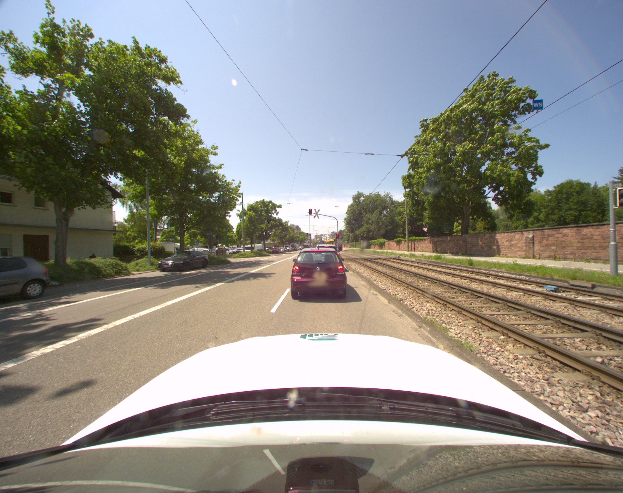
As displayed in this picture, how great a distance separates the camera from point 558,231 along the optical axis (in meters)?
14.2

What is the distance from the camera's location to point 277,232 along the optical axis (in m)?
64.8

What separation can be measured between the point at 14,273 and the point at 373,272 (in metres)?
14.1

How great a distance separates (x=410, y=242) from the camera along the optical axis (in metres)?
38.1

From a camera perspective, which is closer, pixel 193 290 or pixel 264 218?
pixel 193 290

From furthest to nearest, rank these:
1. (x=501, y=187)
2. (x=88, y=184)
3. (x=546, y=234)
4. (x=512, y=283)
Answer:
(x=501, y=187) → (x=546, y=234) → (x=88, y=184) → (x=512, y=283)

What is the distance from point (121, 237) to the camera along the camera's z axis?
26211mm

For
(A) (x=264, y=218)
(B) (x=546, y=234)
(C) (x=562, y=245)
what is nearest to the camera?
(C) (x=562, y=245)

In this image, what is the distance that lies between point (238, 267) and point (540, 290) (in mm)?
17025

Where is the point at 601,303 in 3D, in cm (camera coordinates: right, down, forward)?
(638, 129, 520)

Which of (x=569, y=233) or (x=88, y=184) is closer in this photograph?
(x=88, y=184)

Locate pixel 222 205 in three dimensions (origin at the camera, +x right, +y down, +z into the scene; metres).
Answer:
(-9.04, -3.74, 22.56)

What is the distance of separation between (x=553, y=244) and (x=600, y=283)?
9457 millimetres

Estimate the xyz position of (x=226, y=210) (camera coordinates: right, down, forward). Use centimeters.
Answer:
(-910, -351, 2371)

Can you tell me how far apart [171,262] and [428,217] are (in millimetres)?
26938

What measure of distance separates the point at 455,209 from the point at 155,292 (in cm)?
2761

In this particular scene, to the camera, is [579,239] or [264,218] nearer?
[579,239]

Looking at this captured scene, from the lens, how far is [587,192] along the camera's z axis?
54777mm

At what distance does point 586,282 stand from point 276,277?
11338 millimetres

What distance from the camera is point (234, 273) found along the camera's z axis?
532 inches

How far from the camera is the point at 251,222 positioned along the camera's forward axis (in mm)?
43395

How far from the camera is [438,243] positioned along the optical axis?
95.1 feet

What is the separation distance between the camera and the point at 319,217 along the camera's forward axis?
31343mm
